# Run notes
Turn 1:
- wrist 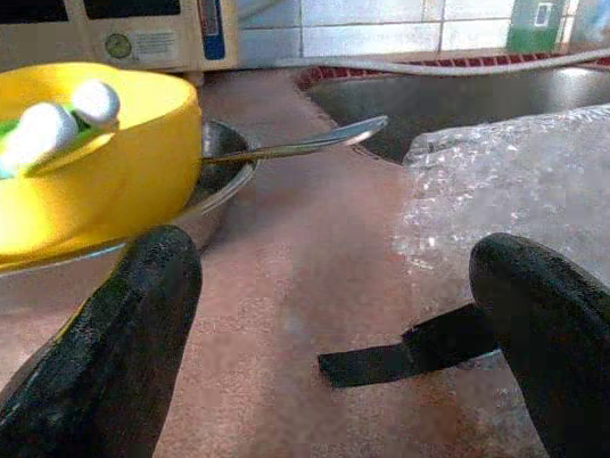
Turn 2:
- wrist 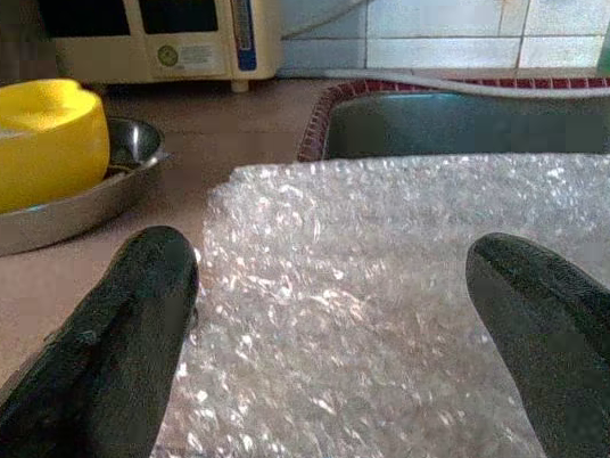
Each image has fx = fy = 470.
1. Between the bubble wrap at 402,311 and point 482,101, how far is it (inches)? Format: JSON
{"result_in": 17.6}
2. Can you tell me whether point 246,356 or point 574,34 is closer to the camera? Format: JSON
{"result": "point 246,356"}
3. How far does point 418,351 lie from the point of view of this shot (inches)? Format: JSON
{"result_in": 5.2}
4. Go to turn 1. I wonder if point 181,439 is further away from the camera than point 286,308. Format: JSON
{"result": false}
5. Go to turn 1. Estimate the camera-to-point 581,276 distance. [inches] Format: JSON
{"result_in": 3.0}
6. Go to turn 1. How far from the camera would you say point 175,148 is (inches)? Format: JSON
{"result_in": 6.3}
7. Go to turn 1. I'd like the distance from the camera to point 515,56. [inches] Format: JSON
{"result_in": 23.0}
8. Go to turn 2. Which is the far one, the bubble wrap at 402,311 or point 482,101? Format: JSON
{"result": "point 482,101"}
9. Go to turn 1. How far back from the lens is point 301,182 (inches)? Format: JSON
{"result_in": 9.7}
